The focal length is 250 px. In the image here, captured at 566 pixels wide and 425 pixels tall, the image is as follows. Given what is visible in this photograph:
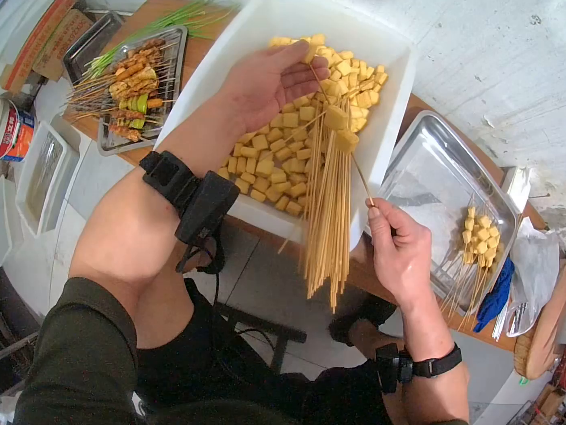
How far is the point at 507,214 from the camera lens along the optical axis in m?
0.428

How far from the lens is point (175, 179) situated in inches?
8.59

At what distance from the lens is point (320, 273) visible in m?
0.305

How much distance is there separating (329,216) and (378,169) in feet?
0.329

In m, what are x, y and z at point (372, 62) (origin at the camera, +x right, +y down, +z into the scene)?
(0.178, -0.315, 0.422)

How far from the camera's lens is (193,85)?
325mm

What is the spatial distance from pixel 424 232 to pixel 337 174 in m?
0.157

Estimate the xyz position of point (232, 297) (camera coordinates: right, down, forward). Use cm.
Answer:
(-16.3, 26.2, 73.3)

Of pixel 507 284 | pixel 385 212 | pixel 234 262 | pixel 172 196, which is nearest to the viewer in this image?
pixel 172 196

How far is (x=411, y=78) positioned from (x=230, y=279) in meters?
0.702

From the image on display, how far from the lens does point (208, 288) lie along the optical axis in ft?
2.414

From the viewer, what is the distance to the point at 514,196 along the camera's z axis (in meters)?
0.417

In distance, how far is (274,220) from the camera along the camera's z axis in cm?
32.3

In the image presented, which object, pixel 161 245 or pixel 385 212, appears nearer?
pixel 161 245

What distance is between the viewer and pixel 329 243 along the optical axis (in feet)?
1.042

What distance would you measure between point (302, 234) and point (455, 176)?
0.400 metres

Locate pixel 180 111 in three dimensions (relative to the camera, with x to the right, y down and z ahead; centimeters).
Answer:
(-15.3, -14.6, 32.0)

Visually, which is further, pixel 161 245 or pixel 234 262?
pixel 234 262

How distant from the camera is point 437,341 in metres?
0.224

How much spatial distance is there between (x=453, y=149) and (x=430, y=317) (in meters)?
0.389

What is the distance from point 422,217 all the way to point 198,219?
428 mm

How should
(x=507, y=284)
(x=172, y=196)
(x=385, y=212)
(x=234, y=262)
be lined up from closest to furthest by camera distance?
(x=172, y=196) < (x=385, y=212) < (x=507, y=284) < (x=234, y=262)
